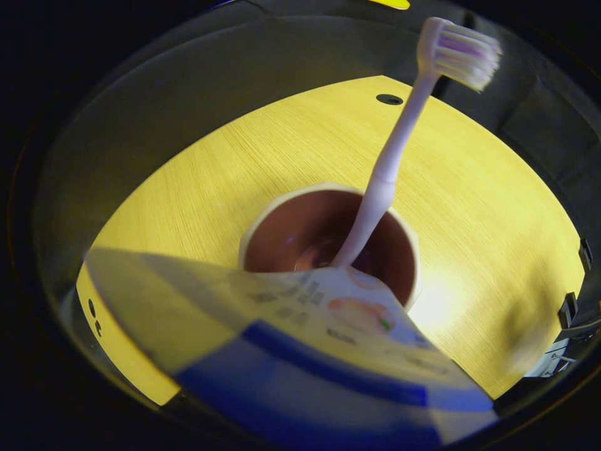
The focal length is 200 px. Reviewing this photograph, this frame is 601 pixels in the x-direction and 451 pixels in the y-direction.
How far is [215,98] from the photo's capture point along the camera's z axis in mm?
234

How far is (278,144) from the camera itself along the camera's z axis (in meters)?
0.266

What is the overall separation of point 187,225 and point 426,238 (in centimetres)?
29.3

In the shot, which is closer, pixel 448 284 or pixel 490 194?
pixel 448 284

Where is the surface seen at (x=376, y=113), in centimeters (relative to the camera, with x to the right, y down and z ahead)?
(11.7, -21.5, 26.9)

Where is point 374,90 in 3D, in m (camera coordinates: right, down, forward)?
(0.133, -0.316, 0.301)

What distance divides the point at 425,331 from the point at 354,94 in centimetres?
44.3

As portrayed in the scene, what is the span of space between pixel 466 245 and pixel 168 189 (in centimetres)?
43.4

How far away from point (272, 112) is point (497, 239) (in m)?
0.419

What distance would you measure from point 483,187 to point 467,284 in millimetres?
162

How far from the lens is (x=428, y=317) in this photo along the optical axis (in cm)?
15.2

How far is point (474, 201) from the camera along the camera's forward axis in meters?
0.191

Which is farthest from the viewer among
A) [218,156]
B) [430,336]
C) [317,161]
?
[218,156]

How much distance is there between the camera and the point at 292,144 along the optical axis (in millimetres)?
263

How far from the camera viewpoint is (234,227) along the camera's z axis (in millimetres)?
226

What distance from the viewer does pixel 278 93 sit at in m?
0.297

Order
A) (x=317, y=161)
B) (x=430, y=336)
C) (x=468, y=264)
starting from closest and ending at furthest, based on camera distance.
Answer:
(x=430, y=336)
(x=468, y=264)
(x=317, y=161)

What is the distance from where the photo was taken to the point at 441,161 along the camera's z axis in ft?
0.721

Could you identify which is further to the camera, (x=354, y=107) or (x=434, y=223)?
(x=354, y=107)

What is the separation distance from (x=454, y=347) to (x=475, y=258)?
0.124m

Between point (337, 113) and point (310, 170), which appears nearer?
point (310, 170)

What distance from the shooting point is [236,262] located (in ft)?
0.684

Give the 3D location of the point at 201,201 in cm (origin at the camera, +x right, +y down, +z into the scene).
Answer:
(-13.8, -3.7, 25.0)
